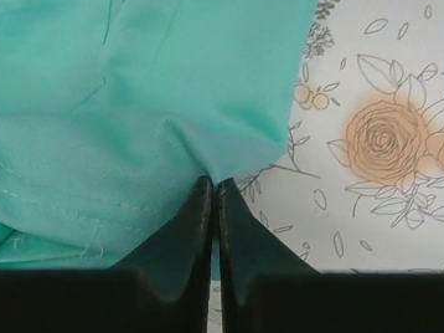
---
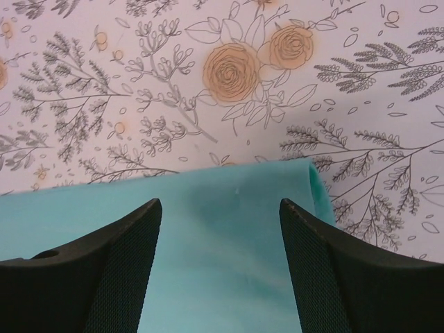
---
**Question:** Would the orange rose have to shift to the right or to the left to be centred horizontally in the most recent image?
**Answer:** left

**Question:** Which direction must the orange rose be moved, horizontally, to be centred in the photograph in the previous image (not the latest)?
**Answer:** left

